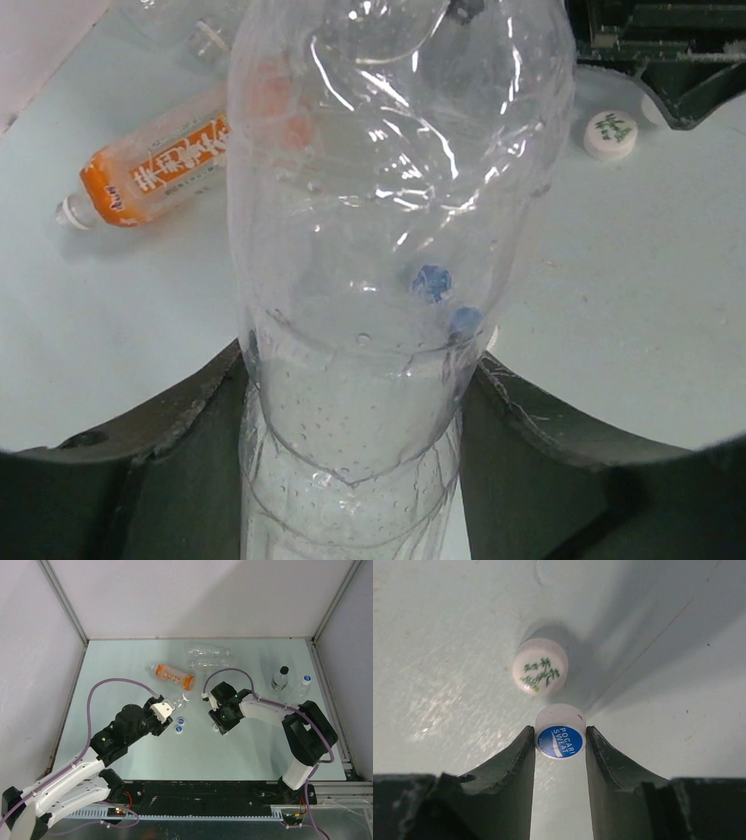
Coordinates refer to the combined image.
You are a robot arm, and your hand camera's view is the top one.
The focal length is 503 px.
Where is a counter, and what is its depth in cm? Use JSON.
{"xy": [45, 327], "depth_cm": 42.7}
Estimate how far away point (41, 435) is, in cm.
39.6
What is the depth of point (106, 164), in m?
0.368
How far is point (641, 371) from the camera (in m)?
0.278
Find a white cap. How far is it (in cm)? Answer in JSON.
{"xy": [612, 134], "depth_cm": 30.7}
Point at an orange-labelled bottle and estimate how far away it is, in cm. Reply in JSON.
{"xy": [158, 169], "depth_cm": 36.3}
